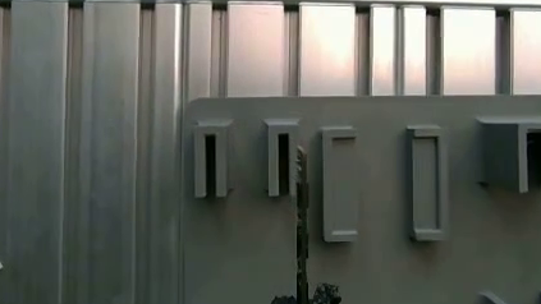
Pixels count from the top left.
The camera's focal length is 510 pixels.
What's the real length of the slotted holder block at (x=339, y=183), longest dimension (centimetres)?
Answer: 6.0 centimetres
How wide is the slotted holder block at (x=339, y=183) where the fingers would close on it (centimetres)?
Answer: 1.8 centimetres
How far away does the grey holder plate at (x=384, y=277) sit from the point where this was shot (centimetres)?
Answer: 27.2 centimetres
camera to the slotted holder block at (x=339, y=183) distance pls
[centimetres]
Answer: 26.5 centimetres
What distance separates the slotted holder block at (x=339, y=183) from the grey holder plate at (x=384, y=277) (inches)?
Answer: 2.3 inches
